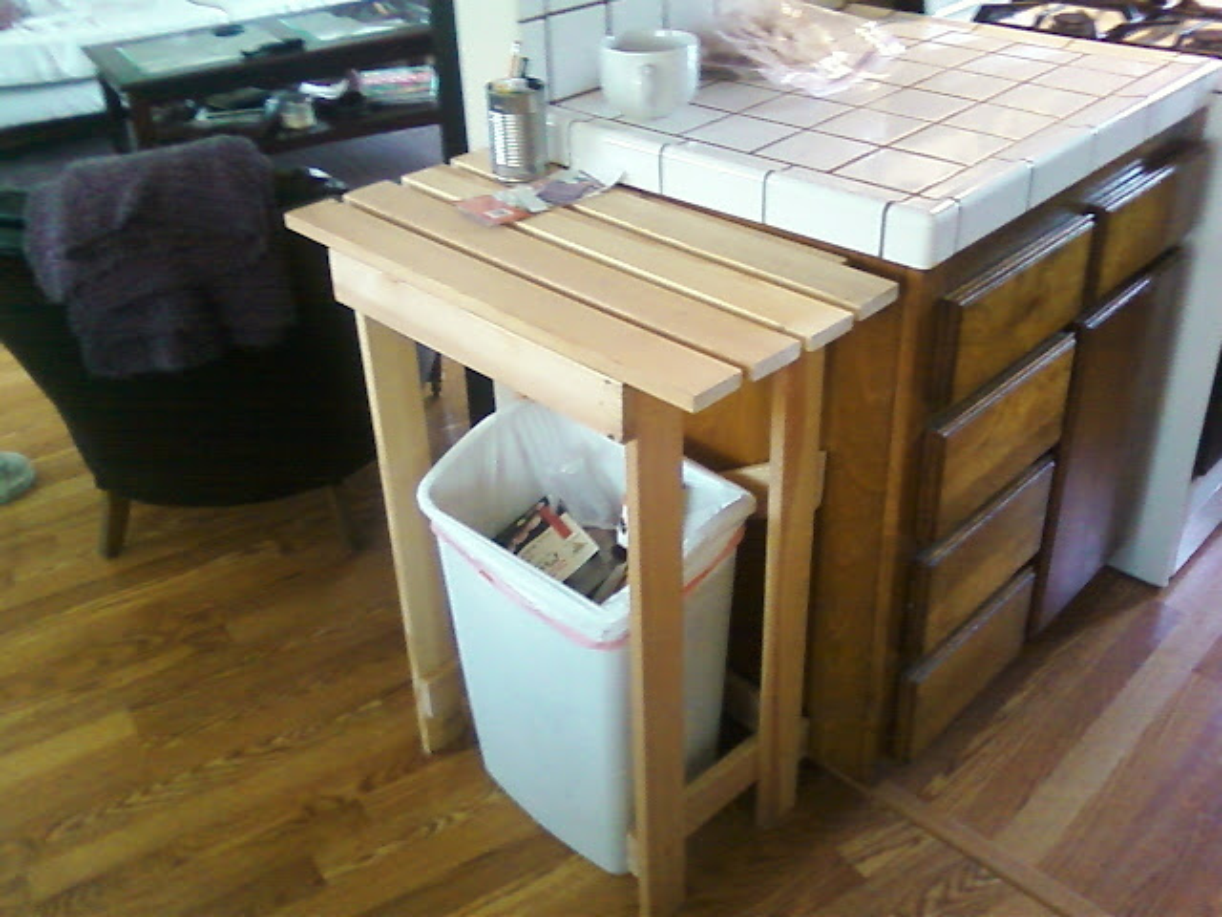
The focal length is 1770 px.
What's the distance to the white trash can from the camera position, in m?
~2.15 m.
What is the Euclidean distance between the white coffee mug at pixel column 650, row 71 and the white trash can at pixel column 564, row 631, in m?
~0.72 m.
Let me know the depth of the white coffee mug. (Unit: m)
~2.26 m.
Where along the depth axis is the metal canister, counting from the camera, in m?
~2.22 m.
